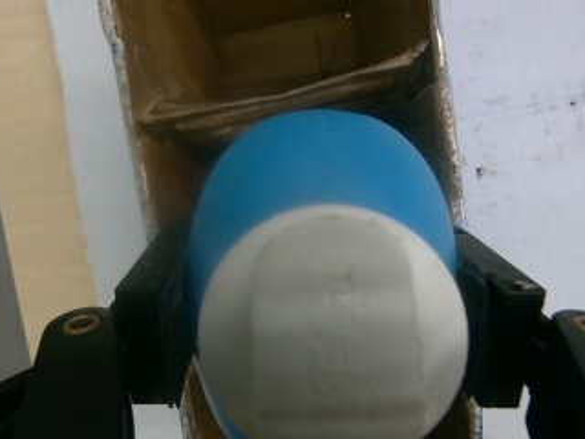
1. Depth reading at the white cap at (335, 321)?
0.061 meters, roughly.
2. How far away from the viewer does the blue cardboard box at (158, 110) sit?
0.140 meters from the camera.
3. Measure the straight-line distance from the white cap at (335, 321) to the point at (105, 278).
Roughly 0.308 meters.
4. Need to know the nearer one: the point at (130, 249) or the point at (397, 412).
The point at (397, 412) sits closer.
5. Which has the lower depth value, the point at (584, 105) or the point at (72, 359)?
I'd say the point at (72, 359).
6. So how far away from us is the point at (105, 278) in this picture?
Estimated at 0.321 meters.
